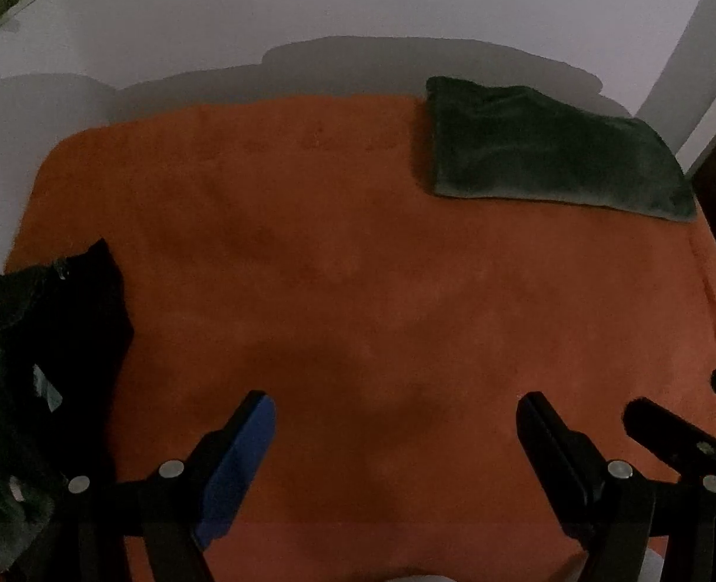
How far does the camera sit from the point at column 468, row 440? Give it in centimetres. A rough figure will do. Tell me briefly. It's 36cm away.
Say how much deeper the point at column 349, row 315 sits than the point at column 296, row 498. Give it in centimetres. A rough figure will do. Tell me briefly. It's 9cm deeper.
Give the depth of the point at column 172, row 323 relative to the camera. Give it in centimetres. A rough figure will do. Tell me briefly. Depth: 45cm.
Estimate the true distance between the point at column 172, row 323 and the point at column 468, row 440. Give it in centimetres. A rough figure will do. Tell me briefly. Roughly 40cm in a straight line.
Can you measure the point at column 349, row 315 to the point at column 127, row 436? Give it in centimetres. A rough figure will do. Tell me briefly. Roughly 34cm.
